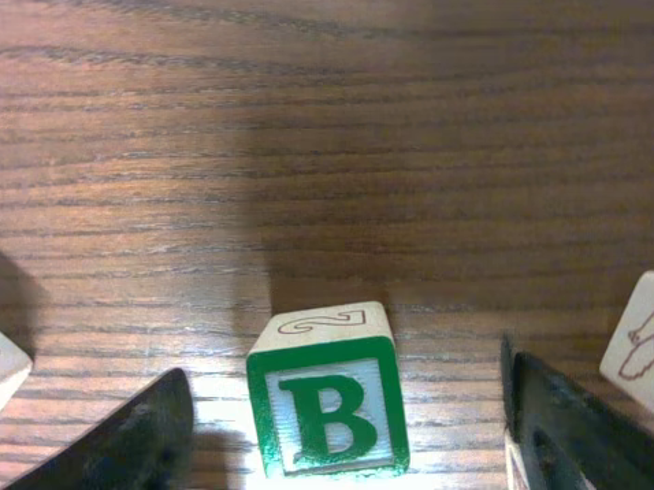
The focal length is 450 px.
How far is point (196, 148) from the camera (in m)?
0.115
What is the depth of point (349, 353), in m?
0.088
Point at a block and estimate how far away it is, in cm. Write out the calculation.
Position in the image: (322, 357)
Edges: (252, 405), (400, 386)
Apparent size = √((400 − 252)² + (405 − 386)²) = 149 px
Real size ≈ 3.0 cm
Distance from the camera = focal length × real size ÷ apparent size = 450 × 3.0 ÷ 149 = 9.1 cm
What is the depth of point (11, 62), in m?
0.114
